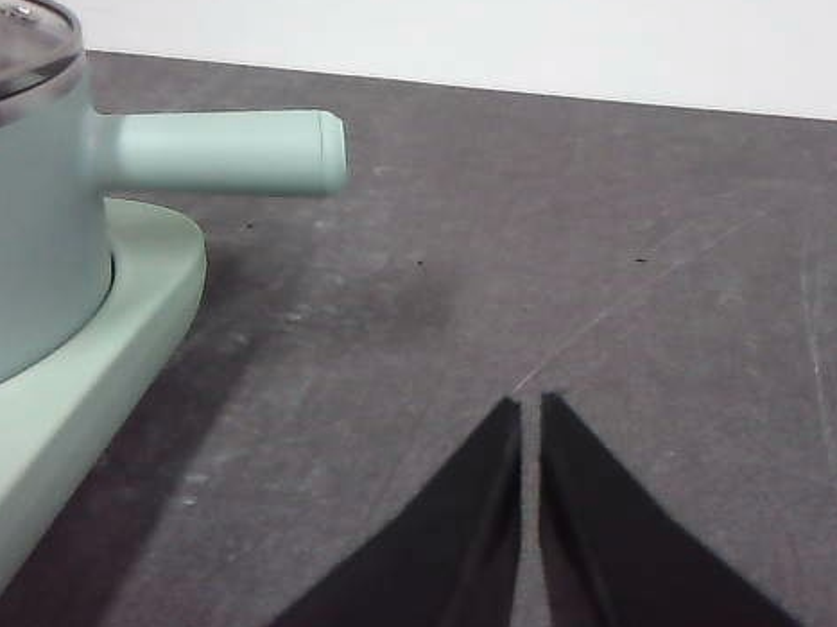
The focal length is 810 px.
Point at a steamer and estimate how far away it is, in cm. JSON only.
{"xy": [2, 233], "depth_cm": 23.6}
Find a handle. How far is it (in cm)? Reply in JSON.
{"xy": [226, 153], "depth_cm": 28.1}
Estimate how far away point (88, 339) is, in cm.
27.2
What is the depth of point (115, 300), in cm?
29.4
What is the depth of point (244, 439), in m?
0.315
